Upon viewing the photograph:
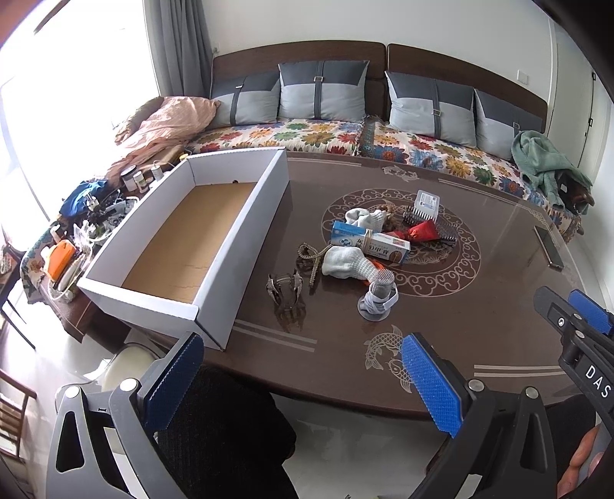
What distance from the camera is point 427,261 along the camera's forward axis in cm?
41.8

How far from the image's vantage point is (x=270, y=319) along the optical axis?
0.367m

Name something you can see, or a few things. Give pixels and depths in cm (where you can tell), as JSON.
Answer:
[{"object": "empty white cardboard box", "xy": [246, 215], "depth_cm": 38.0}, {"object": "clear plastic box", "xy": [427, 202]}, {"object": "cluttered side table", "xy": [88, 219]}, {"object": "black comb", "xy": [444, 232], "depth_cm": 46.7}, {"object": "blue-and-orange carton", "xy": [370, 243], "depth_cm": 40.5}, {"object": "beaded chain", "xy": [310, 255]}]

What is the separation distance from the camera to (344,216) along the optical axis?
0.519 m

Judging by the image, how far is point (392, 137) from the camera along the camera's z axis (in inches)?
41.13

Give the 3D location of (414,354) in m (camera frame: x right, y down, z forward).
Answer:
(0.053, 0.041, 0.096)

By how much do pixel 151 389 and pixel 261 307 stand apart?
0.320m

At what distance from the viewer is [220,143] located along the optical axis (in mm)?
1151

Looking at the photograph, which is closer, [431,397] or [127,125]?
[431,397]

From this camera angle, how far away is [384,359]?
1.012 ft

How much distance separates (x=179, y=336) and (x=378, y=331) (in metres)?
0.313

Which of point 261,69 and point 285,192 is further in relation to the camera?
point 261,69

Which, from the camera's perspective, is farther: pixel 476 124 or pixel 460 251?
pixel 476 124

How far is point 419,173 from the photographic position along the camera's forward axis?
0.651 metres

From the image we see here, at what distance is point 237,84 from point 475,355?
6.192 ft

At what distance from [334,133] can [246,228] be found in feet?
3.237

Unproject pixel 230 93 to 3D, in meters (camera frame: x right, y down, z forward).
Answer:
(-0.493, -1.218, 1.278)

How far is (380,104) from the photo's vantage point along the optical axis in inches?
47.72
